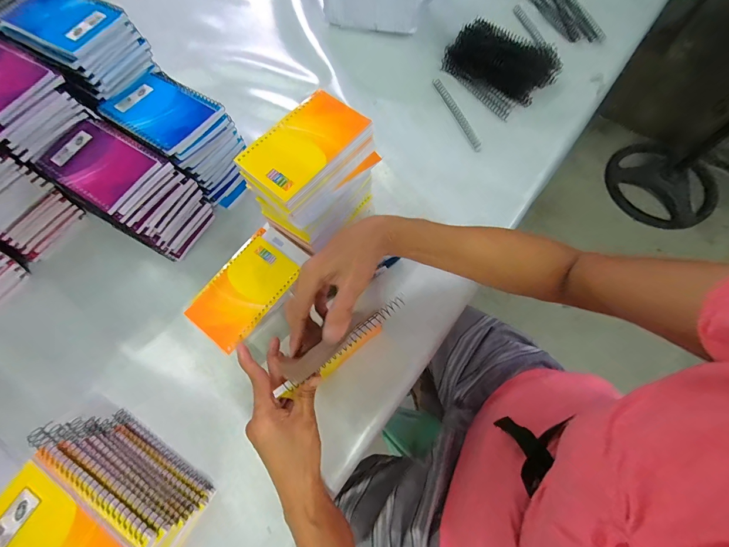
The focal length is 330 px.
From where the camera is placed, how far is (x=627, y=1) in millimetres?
676

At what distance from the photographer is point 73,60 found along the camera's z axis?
1.250 ft

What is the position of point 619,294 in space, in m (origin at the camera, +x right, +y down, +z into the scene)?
(0.231, 0.019, 0.298)

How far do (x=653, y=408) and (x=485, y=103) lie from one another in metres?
0.485

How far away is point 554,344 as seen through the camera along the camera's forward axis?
0.551 meters

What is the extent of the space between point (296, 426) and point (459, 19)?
798mm

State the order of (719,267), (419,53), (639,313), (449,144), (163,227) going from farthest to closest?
(419,53) > (449,144) > (163,227) > (639,313) > (719,267)

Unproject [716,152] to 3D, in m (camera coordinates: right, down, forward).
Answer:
(1.555, -0.532, 1.455)

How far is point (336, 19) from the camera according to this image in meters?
0.619

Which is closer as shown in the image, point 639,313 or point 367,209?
point 639,313

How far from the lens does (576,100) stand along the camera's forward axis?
532mm

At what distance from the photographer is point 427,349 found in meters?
0.410

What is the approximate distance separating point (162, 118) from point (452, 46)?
467 millimetres

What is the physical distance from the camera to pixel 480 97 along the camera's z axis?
54.5 cm

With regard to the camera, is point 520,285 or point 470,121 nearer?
point 520,285

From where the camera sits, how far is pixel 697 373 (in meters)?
0.218

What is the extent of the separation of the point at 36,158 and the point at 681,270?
26.72 inches

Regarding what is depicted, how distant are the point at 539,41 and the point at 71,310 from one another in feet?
2.775

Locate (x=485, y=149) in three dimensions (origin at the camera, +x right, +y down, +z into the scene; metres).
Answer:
(0.186, -0.192, 0.510)

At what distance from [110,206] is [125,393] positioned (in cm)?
22.3

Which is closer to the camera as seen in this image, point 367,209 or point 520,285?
point 520,285

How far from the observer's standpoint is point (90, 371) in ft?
1.364

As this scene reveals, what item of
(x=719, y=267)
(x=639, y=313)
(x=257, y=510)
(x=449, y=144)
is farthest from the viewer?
(x=449, y=144)
